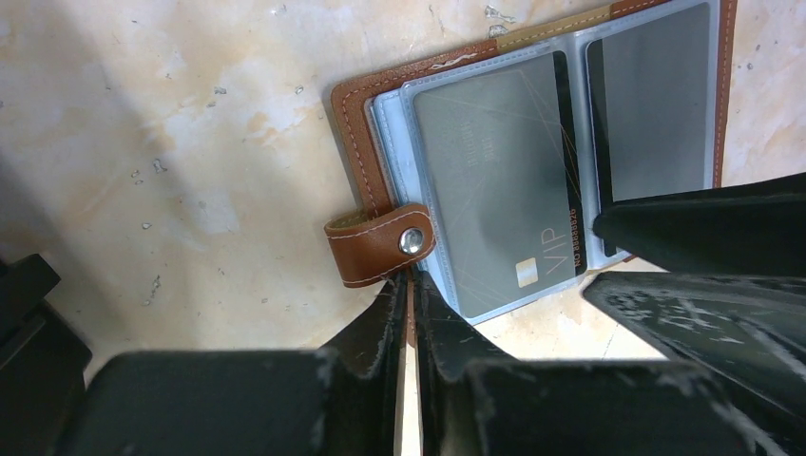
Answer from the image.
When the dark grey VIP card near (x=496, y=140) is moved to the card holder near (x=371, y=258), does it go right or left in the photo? Left
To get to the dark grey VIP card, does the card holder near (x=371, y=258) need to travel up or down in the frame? Up
